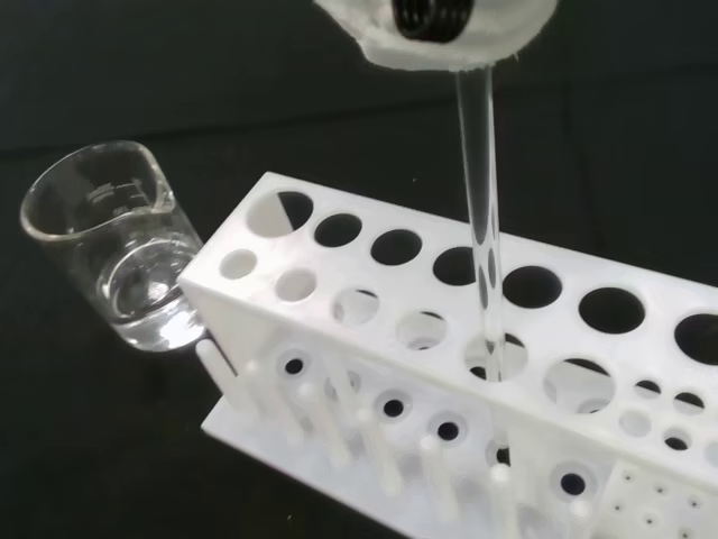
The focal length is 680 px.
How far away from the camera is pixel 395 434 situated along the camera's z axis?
0.32m

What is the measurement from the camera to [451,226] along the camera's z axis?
0.919 feet

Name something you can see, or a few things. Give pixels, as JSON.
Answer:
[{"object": "glass rod", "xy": [481, 240]}]

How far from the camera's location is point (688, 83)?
44.3 centimetres

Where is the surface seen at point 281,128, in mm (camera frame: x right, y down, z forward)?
(-59, -103, 495)

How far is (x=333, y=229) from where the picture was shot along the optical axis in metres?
0.32

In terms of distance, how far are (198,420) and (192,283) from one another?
0.10 meters

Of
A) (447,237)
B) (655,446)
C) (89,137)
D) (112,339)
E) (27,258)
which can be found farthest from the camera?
(89,137)

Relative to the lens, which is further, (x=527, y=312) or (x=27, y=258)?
(x=27, y=258)

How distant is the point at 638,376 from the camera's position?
0.727 feet

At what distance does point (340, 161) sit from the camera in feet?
1.51

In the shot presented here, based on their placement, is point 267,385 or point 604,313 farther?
point 604,313

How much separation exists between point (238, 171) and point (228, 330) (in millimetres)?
184

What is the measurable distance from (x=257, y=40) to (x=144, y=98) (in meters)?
0.10

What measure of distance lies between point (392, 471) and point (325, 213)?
11.4cm

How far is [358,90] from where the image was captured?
0.51m

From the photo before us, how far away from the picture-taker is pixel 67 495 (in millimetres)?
340

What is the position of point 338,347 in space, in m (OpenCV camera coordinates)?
(-0.009, 0.029, 0.261)
